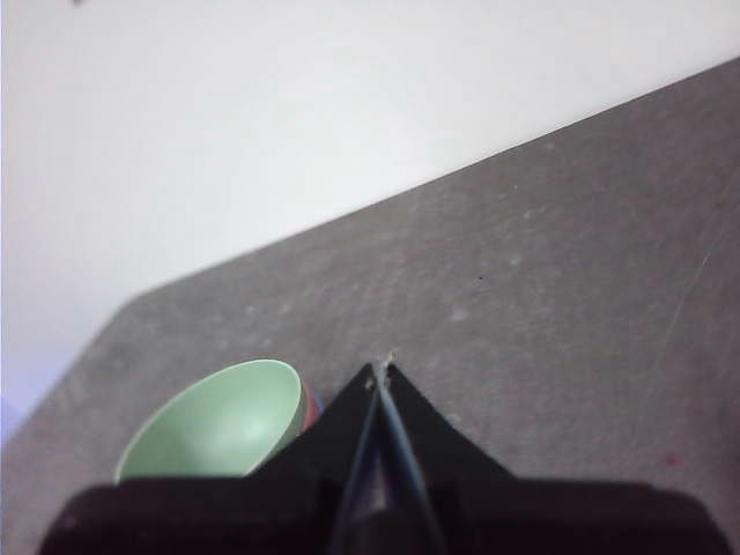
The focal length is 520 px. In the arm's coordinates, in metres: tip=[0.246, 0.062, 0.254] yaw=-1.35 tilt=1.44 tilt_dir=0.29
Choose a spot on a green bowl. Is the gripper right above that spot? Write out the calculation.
Green bowl: pixel (220, 428)
Spot straight below the gripper: below the image
Error right in the image ≈ -0.238 m
Error up in the image ≈ 0.231 m
Image right, in the arm's axes = (cos(yaw), sin(yaw)) = (cos(-1.35), sin(-1.35)) = (0.219, -0.976)
Image up, in the arm's axes = (-sin(yaw), cos(yaw)) = (0.976, 0.219)
Move = error right * image right + error up * image up = -0.238 * (0.219, -0.976) + 0.231 * (0.976, 0.219) = (0.173, 0.283) m
New position = tip + move = (0.246, 0.062) + (0.173, 0.283) = (0.419, 0.345) m
Distance to move = sqrt(0.173^2 + 0.283^2) = 0.332 m
Lined up (within 0.02 m)? 0.332 >= 0.02, so no
